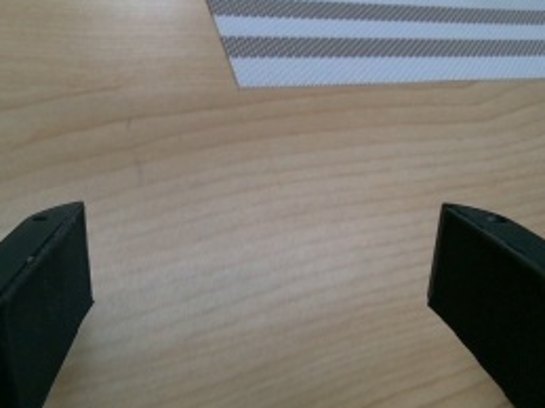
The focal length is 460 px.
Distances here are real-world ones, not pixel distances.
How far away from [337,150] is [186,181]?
0.060 meters

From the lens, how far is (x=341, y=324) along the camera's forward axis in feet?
0.456

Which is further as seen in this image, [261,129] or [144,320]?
[261,129]

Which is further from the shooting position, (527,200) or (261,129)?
(527,200)

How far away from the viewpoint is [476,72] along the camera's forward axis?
0.738 ft

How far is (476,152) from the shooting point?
7.80 inches

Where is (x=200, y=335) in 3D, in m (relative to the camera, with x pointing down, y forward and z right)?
(0.036, 0.122, -0.019)

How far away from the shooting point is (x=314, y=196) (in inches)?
6.19

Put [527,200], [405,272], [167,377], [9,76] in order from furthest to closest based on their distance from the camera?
[527,200] > [405,272] > [9,76] > [167,377]

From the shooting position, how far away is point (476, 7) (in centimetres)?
25.4

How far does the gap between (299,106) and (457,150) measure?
0.069 metres

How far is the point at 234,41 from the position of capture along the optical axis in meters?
0.178

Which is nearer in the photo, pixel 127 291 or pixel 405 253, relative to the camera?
pixel 127 291

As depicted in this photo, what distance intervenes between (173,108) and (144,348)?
0.261ft

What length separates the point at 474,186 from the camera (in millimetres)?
188

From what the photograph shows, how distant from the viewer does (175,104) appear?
0.505 ft

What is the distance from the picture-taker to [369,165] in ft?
0.568

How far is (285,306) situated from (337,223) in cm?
3.6

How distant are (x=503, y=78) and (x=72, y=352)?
223mm

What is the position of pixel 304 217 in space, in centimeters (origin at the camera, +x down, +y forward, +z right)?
(0.4, 15.2, 1.0)

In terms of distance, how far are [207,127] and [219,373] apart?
0.079m

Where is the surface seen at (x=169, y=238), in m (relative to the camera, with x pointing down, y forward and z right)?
(0.010, 0.131, -0.030)

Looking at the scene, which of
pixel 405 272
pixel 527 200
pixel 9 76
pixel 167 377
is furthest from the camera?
pixel 527 200
